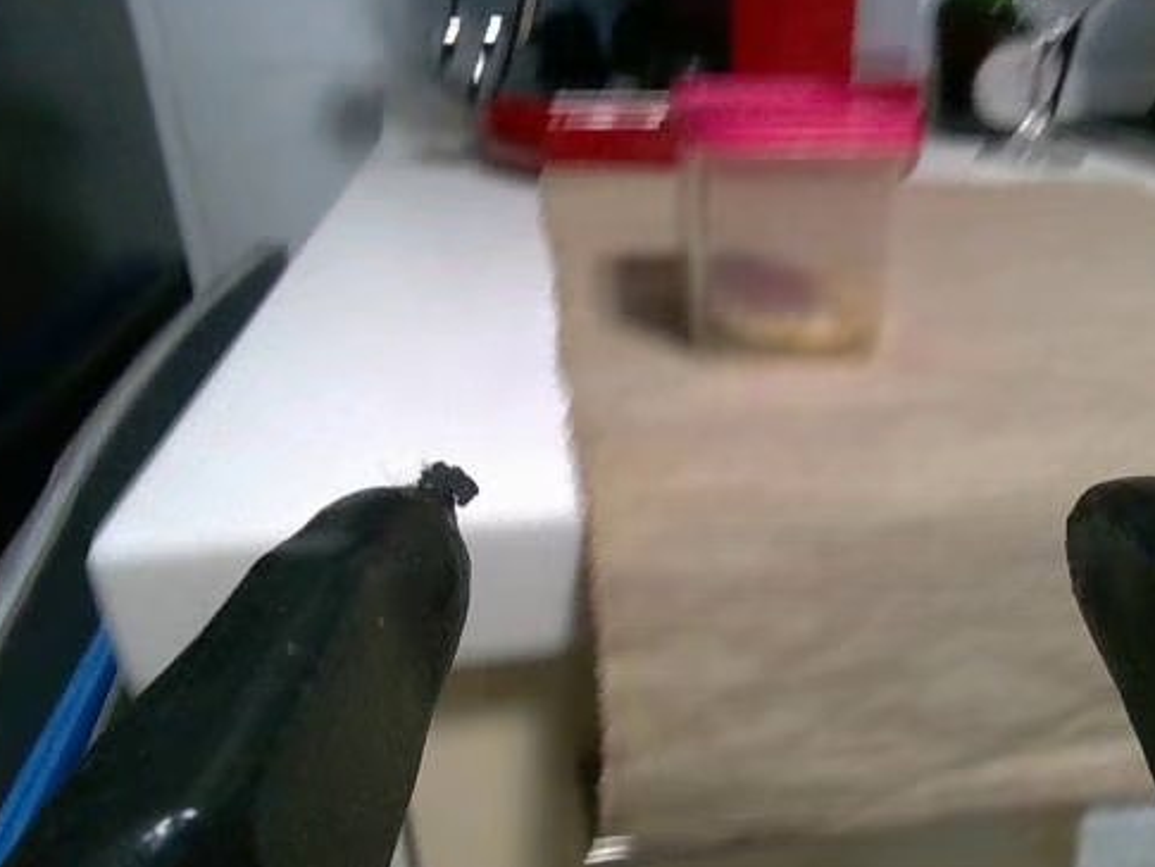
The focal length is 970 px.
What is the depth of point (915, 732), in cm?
22.3
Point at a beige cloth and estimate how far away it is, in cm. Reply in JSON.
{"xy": [844, 641], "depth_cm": 21.0}
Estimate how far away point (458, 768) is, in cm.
23.8
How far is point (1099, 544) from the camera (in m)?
0.095
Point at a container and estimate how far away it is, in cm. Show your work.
Pixel: (791, 165)
Edges: (679, 215), (889, 215)
Size in pixels = 889 - 679 = 210 px
True size: about 5.6 cm
Distance from the camera = focal length * true size / size in pixels = 970 * 5.6 / 210 = 25.9 cm
